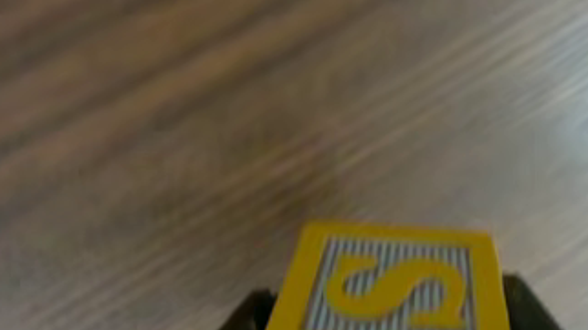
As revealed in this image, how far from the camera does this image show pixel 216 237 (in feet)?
0.408

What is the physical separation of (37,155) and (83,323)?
0.034 metres

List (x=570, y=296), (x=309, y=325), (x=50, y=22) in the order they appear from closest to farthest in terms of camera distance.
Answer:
(x=309, y=325) → (x=50, y=22) → (x=570, y=296)

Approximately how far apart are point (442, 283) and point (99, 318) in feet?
0.244

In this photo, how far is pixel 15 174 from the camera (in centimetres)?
11.8

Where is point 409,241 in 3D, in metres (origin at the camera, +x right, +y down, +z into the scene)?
(0.018, 0.012, 0.090)

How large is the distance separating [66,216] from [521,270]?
0.097m

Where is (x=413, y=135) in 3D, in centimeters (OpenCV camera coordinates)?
(2.5, -0.6, 12.3)

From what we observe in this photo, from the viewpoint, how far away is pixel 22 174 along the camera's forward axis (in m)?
0.118

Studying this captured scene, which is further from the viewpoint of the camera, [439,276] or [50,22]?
[50,22]

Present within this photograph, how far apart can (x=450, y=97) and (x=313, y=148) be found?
31mm

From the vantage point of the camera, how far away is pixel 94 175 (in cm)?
11.9

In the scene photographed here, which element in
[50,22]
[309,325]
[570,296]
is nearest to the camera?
[309,325]

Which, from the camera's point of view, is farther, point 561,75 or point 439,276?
point 561,75

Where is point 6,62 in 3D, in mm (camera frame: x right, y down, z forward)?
(-52, -19, 114)

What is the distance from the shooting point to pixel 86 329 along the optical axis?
0.413ft

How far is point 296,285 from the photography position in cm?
8.3

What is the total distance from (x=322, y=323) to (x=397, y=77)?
0.060m

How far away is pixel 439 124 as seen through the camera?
4.86 inches

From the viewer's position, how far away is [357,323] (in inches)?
3.01

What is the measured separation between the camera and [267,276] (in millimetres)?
127

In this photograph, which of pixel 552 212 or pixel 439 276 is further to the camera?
pixel 552 212
